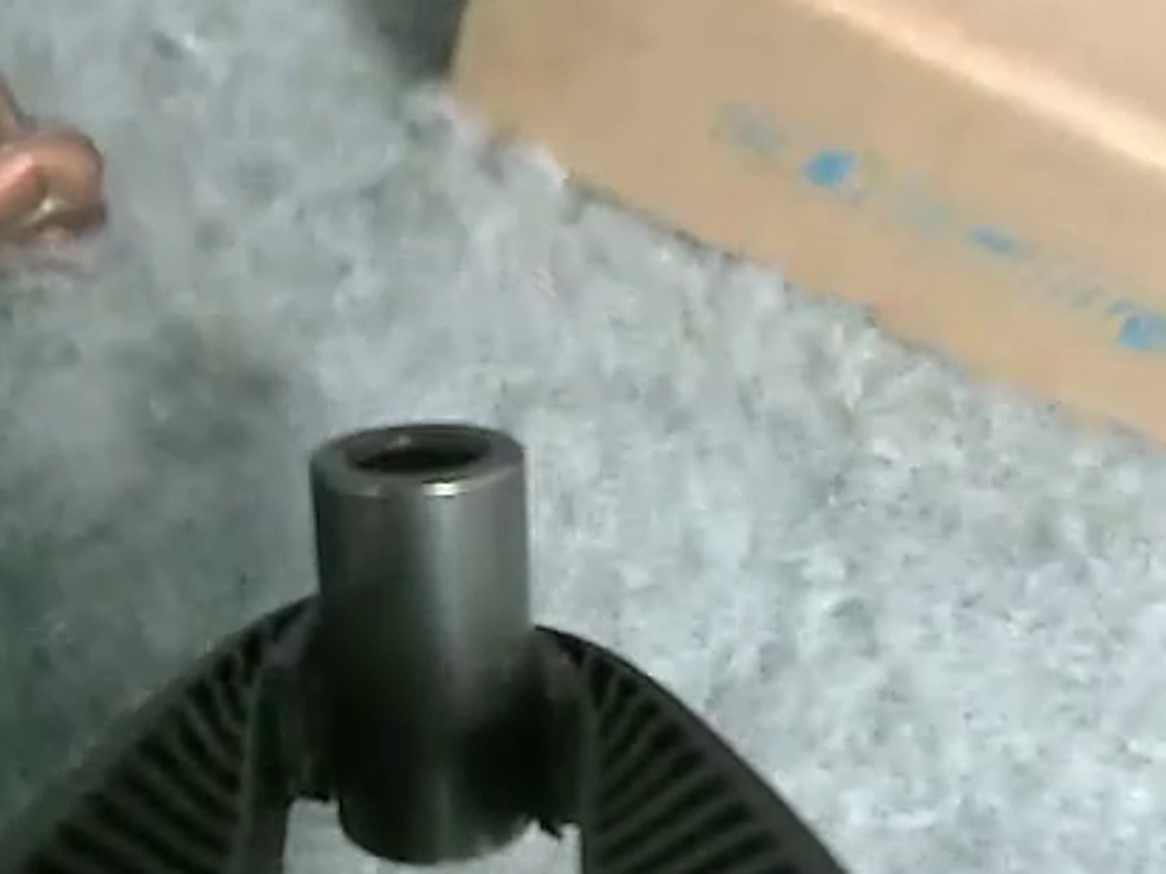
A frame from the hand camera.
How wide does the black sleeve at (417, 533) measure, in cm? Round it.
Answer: 2 centimetres
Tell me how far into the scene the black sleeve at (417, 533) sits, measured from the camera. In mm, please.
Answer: 108 millimetres
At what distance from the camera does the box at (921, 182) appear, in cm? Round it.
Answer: 15 centimetres
